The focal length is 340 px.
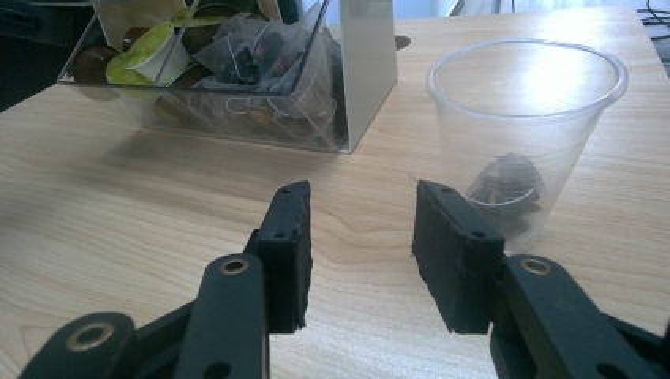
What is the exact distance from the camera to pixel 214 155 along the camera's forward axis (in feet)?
1.02

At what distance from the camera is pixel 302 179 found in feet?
0.87

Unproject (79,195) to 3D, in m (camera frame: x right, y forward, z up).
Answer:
(-0.230, 0.307, -0.005)

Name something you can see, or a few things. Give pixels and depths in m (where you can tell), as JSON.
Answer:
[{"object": "clear plastic cup", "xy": [525, 119]}, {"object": "dark tea bag", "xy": [506, 185], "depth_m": 0.148}]

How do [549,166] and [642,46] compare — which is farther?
[642,46]

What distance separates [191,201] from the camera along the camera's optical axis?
27.0cm

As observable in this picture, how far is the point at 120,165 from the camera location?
333mm

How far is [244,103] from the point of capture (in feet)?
0.80

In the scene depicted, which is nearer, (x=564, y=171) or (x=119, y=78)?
(x=564, y=171)

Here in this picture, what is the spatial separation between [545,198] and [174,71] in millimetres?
277

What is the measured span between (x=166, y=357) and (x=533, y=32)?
17.41 inches

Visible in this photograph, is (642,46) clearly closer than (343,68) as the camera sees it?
No

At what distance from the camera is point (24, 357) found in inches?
7.68

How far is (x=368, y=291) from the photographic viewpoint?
0.604 ft

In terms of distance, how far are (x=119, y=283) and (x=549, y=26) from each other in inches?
18.51

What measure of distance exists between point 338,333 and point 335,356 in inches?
0.43

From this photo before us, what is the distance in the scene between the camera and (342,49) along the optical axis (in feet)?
0.77

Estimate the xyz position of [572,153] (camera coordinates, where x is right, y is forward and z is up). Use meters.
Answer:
(0.094, 0.135, 0.014)
